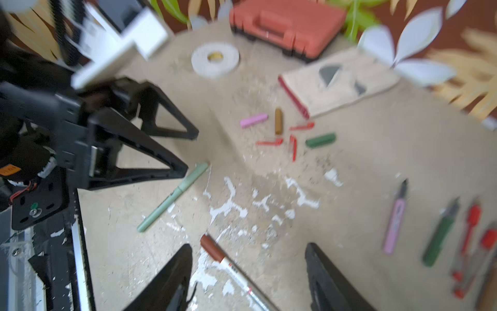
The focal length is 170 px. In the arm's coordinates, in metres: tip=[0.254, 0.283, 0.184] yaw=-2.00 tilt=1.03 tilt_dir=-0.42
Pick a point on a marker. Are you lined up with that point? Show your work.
Marker: at (435, 245)
Going straight down, the gripper lands at: (248, 266)
Error right in the picture: about 0.257 m
Error up in the picture: about 0.025 m
Picture right, in the arm's axes = (cos(yaw), sin(yaw)) = (cos(-2.00), sin(-2.00)) = (-0.416, -0.909)
Picture up, in the arm's axes = (-sin(yaw), cos(yaw)) = (0.909, -0.416)
Move = error right * picture right + error up * picture up = 0.257 * (-0.416, -0.909) + 0.025 * (0.909, -0.416) = (-0.084, -0.244) m
Goal = tip + move = (0.254, 0.283) + (-0.084, -0.244) = (0.170, 0.039) m
Length of the move = sqrt((-0.084)^2 + (-0.244)^2) = 0.258 m
Lined up (within 0.02 m)? 0.258 >= 0.02, so no
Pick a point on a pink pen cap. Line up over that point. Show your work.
Pink pen cap: at (261, 118)
Going straight down, the gripper lands at: (248, 266)
Error right in the picture: about 0.023 m
Error up in the picture: about 0.238 m
Picture right, in the arm's axes = (cos(yaw), sin(yaw)) = (cos(-2.00), sin(-2.00)) = (-0.416, -0.909)
Picture up, in the arm's axes = (-sin(yaw), cos(yaw)) = (0.909, -0.416)
Move = error right * picture right + error up * picture up = 0.023 * (-0.416, -0.909) + 0.238 * (0.909, -0.416) = (0.207, -0.120) m
Goal = tip + move = (0.254, 0.283) + (0.207, -0.120) = (0.461, 0.163) m
Length of the move = sqrt(0.207^2 + (-0.120)^2) = 0.239 m
Lined up to begin with (within 0.02 m)? 0.239 >= 0.02, so no
